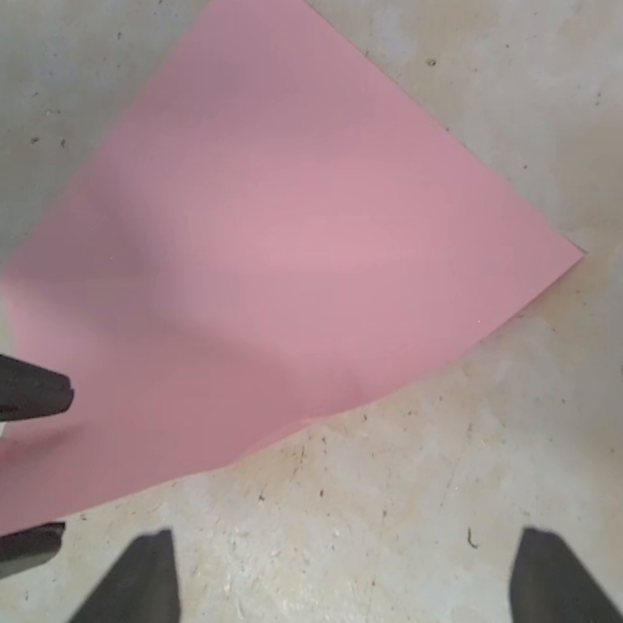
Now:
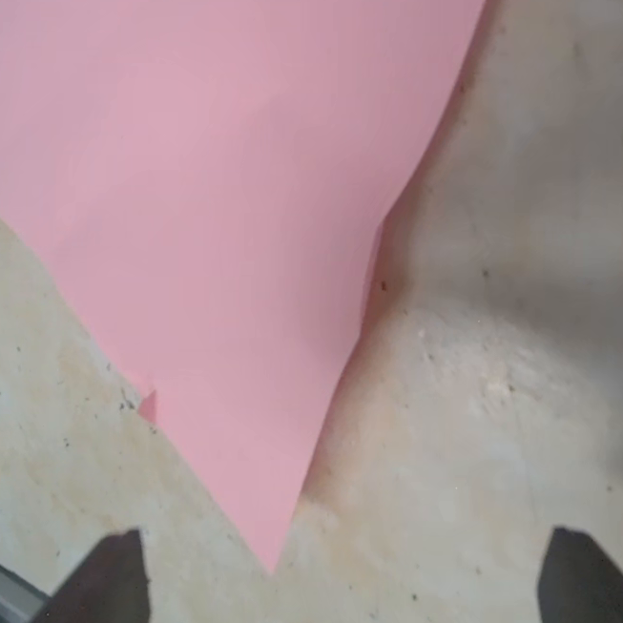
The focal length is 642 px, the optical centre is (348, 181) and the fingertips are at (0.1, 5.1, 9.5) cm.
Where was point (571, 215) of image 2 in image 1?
[439, 504]
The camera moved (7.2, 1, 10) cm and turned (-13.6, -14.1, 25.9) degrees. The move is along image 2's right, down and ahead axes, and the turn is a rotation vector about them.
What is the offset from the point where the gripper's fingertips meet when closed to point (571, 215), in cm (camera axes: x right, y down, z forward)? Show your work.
Same point in image 1: (439, 504)
Lens distortion: small, but non-square pixels can throw off triangulation
Depth by eye: about 10.2 cm
Right of the camera = (x - centre x) * depth / focal length = (571 - 348) * 10.2 / 642 = 3.5 cm
Down from the camera = (y - centre y) * depth / focal length = (215 - 181) * 10.2 / 642 = 0.5 cm
From the fingertips = (right, down, depth) - fingertips = (3.5, 0.5, 10.2) - (0.1, 5.1, 9.5) = (3.4, -4.6, 0.7) cm
If I closed now, would that point be between the fingertips? no
